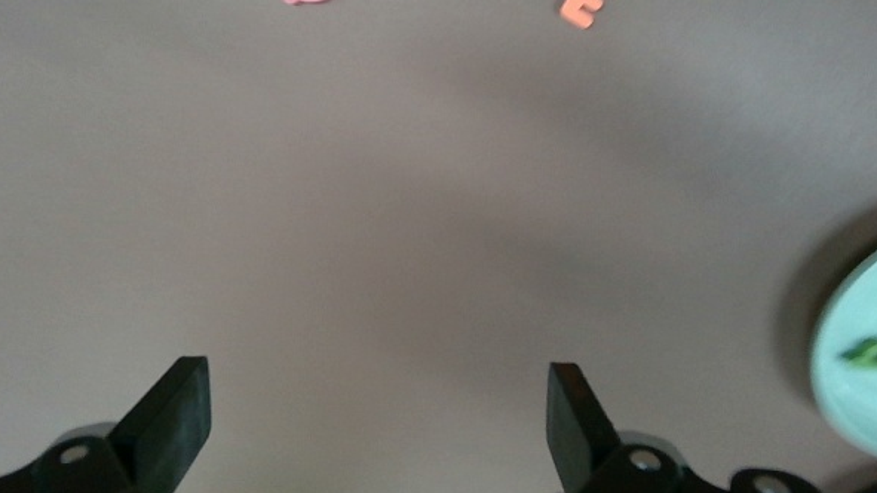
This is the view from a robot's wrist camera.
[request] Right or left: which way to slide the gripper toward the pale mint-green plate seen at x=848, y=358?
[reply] It's right for the pale mint-green plate seen at x=848, y=358.
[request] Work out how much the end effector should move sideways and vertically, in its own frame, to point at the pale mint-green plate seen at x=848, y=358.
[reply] Aligning the claw with the pale mint-green plate seen at x=848, y=358 in the gripper frame takes 31.7 cm right and 9.1 cm down.
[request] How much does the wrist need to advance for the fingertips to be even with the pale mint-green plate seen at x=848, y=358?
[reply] That'd be 23.5 cm.
